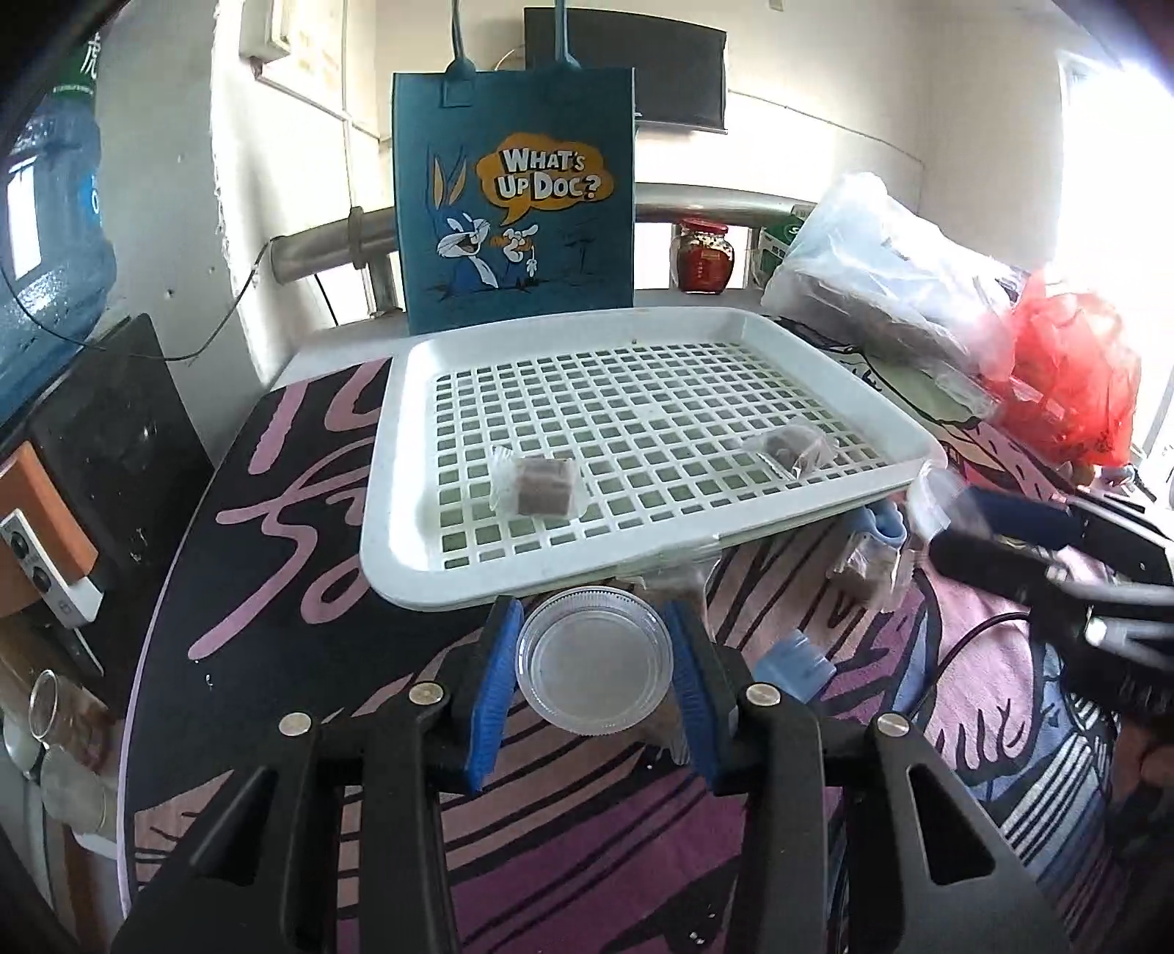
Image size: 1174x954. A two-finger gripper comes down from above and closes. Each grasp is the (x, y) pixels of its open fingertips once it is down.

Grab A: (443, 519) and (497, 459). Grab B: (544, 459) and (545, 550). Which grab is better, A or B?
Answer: B

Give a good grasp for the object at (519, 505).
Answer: [[478, 507], [594, 484]]

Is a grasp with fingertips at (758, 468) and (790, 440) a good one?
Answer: Yes

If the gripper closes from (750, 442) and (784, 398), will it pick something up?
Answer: No

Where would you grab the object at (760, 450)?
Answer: [[751, 429], [847, 483]]

